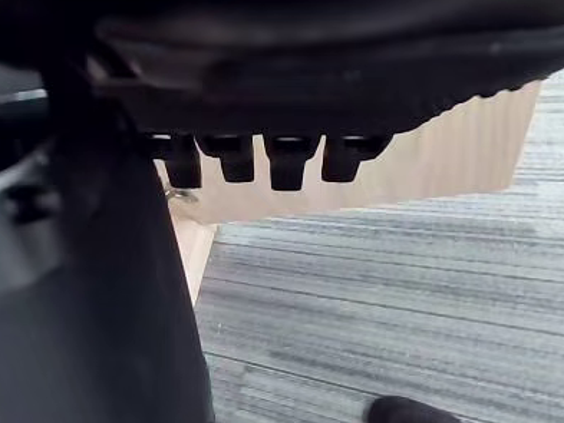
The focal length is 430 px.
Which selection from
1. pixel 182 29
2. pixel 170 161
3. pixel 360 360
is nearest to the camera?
pixel 182 29

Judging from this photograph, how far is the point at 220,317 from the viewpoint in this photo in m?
0.68

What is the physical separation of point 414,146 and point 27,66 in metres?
0.45

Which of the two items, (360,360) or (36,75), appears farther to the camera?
(360,360)

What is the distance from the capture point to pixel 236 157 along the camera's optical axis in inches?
4.21

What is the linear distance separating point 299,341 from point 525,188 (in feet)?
1.23

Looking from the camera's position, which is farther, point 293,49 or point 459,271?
point 459,271

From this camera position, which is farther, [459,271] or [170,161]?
[459,271]

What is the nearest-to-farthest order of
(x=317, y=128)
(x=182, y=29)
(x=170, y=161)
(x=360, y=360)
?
(x=182, y=29), (x=317, y=128), (x=170, y=161), (x=360, y=360)

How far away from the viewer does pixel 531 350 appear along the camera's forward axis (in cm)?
53.1

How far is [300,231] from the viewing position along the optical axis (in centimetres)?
69.0

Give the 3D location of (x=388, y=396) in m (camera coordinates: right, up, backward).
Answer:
(0.138, -0.240, -0.558)

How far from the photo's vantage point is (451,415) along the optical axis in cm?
52.9

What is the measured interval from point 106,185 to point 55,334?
1.7cm

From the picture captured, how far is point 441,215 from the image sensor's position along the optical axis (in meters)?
0.63

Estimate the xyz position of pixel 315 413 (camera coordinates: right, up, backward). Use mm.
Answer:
(45, -276, -580)

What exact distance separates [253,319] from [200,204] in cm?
19.5

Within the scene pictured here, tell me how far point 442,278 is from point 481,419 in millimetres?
176

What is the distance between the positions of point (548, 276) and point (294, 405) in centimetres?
36.9

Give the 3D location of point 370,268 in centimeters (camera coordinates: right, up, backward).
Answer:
(12.9, -8.4, -63.1)

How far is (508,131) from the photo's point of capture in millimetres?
435

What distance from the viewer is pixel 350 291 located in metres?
0.63

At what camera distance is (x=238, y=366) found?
2.093 feet
